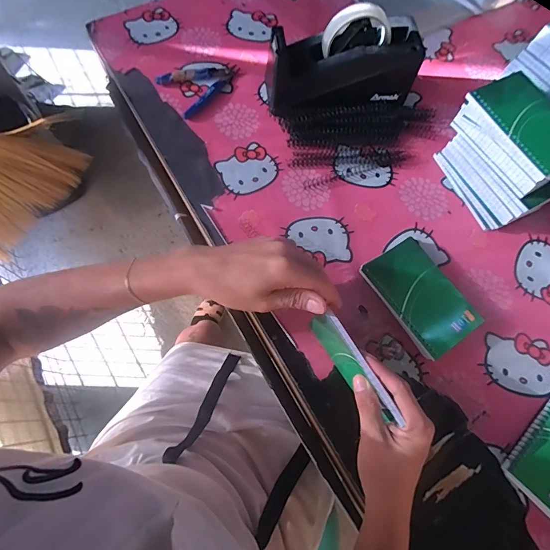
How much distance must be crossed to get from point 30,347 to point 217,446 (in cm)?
27.3

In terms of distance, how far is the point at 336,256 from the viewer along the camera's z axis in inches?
18.38

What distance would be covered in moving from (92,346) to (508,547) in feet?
4.221

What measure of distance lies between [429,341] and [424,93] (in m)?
0.404

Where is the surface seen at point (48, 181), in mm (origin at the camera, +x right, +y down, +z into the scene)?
(-789, -326, 1284)

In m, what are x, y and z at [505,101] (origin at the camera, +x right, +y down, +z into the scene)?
(0.266, -0.199, 0.426)

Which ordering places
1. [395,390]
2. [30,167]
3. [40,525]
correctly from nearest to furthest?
[40,525], [395,390], [30,167]

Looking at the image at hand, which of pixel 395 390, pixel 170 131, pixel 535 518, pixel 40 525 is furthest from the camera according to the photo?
pixel 170 131

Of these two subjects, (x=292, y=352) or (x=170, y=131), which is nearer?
(x=292, y=352)

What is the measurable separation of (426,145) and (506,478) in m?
0.435

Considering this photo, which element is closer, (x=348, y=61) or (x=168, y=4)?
(x=348, y=61)

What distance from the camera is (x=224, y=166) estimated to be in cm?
51.2

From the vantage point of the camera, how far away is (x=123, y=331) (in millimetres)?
1307

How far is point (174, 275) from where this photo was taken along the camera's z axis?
33.6 cm

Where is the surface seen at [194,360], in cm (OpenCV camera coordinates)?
(-14.7, 15.7, 66.7)

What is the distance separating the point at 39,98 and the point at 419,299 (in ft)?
6.412

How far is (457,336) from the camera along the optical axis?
1.355ft

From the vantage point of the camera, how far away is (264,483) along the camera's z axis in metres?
0.491

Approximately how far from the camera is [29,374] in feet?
3.424

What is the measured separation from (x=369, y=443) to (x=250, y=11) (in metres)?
0.688

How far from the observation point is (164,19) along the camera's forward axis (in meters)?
0.621

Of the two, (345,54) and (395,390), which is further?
(345,54)

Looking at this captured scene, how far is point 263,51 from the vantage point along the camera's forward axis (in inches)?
23.68
